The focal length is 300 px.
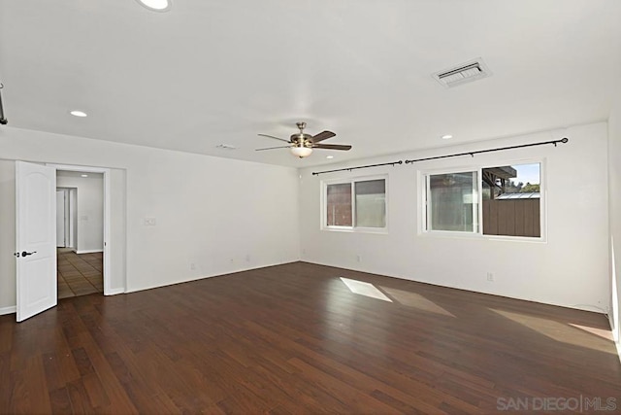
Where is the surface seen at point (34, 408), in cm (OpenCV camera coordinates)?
(-195, 142, 209)

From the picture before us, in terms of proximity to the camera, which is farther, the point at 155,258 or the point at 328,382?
the point at 155,258

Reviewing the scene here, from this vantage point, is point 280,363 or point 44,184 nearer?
point 280,363

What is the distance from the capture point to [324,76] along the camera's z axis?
2.46 meters

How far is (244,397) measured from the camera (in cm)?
221

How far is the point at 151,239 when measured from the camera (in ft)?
17.4

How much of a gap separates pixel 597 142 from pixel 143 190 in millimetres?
6848

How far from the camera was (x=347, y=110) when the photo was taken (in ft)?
10.8

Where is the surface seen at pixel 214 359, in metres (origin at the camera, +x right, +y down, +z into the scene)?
(-0.90, 1.42, 2.78)

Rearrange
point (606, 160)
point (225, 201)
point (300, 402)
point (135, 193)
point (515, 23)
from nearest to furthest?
1. point (515, 23)
2. point (300, 402)
3. point (606, 160)
4. point (135, 193)
5. point (225, 201)

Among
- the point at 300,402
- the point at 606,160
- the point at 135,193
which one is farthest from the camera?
the point at 135,193

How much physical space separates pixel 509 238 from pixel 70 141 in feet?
22.8

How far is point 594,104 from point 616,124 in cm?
49

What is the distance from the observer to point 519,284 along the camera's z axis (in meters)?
4.50

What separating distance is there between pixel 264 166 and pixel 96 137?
11.0ft

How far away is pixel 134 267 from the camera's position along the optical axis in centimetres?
508

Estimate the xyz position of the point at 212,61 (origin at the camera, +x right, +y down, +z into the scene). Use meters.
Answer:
(-0.75, -1.10, 2.24)

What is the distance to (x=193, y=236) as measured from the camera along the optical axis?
588 centimetres

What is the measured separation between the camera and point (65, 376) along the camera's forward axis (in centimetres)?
248

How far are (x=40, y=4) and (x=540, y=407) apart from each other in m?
4.02

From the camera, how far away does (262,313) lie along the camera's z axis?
400cm

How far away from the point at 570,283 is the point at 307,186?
5424 mm

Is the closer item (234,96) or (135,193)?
(234,96)
